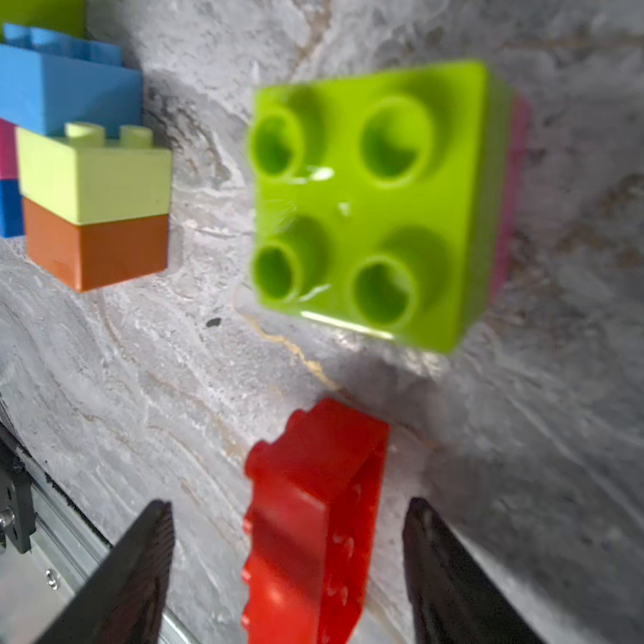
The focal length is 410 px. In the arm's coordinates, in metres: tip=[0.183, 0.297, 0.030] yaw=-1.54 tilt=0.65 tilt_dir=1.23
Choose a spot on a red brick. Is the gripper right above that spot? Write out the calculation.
Red brick: pixel (318, 470)
Spot straight below the gripper: (293, 524)
Offset right in the image ≈ 0.006 m
Offset up in the image ≈ 0.016 m
Image right, in the arm's axes = (cos(yaw), sin(yaw)) = (cos(-1.54), sin(-1.54)) = (0.031, -1.000)
Image up, in the arm's axes = (-sin(yaw), cos(yaw)) = (1.000, 0.031)
Move = offset right · image right + offset up · image up = 0.006 · (0.031, -1.000) + 0.016 · (1.000, 0.031) = (0.016, -0.006) m
Goal = tip + move = (0.183, 0.297) + (0.016, -0.006) = (0.199, 0.291) m
Length of the move = √(0.016² + (-0.006)²) = 0.017 m
Lined up (within 0.02 m)? 0.017 < 0.02, so yes
